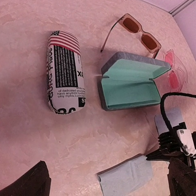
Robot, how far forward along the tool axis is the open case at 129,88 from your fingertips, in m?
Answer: 0.235 m
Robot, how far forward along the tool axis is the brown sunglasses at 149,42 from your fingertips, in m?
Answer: 0.368 m
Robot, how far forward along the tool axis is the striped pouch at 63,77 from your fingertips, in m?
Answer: 0.149 m
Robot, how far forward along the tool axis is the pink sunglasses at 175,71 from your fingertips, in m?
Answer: 0.341 m
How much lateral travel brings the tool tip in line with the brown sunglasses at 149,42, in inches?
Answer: Right 5.0 in
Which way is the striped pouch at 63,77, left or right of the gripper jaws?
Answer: Left
